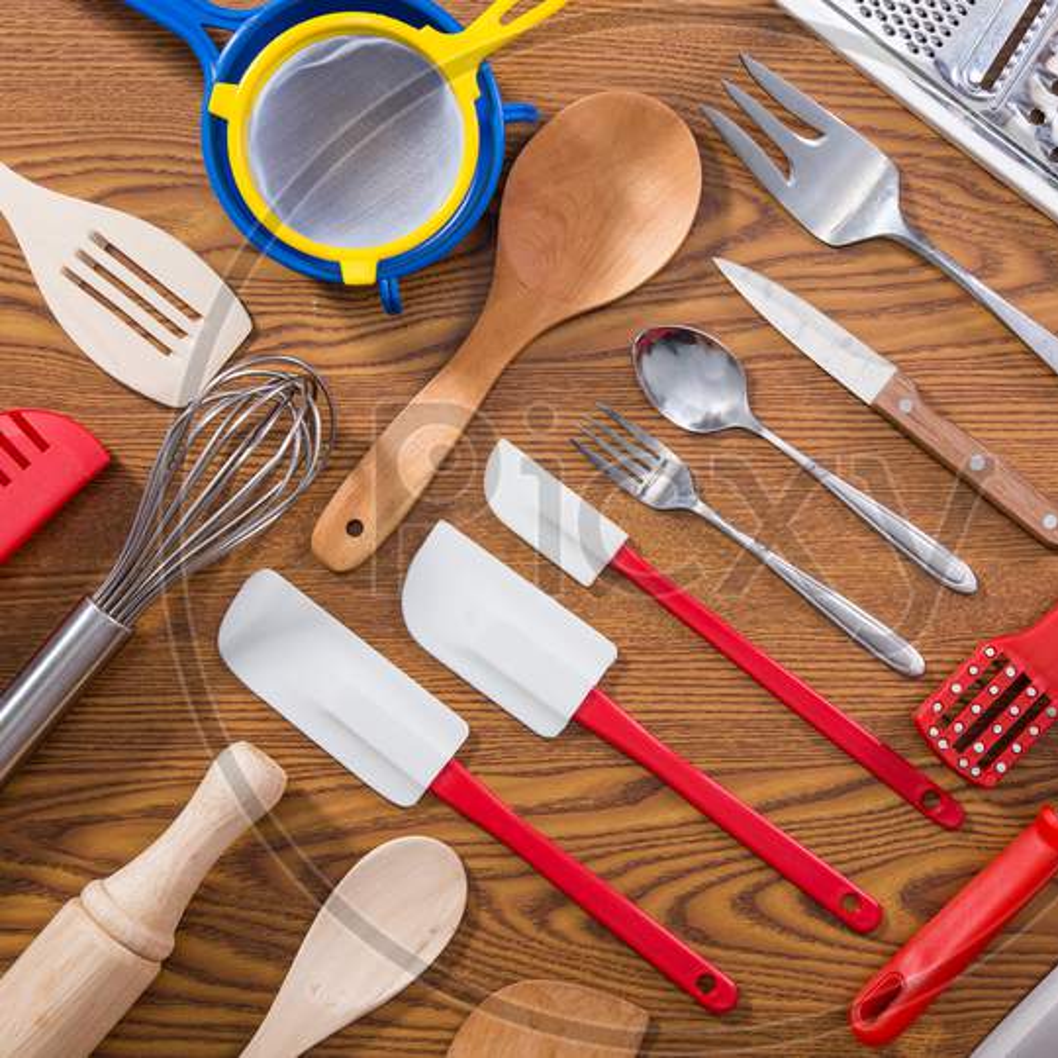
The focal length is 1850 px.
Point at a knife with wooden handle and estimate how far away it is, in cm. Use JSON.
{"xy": [904, 406], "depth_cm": 72.3}
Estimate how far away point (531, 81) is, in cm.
73.3
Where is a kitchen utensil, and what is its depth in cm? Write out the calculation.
Pixel: (416, 755)
Edges: (232, 606), (729, 1006)
Size in the image = sqrt((729 - 232)^2 + (1006 - 606)^2) = 638 px
Actual size ≈ 24.9 cm
Distance from the camera = focal length * actual size / size in the image = 1850 * 24.9 / 638 = 72.2 cm
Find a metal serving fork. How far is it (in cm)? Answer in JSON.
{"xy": [870, 208], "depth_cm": 73.0}
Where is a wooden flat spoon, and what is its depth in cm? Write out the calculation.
Pixel: (539, 285)
Edges: (324, 563), (669, 108)
Size in the image = sqrt((669 - 324)^2 + (563 - 108)^2) = 571 px
Actual size ≈ 22.4 cm
Distance from the camera = focal length * actual size / size in the image = 1850 * 22.4 / 571 = 72.6 cm
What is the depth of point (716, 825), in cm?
73.3
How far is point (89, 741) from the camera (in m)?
0.727
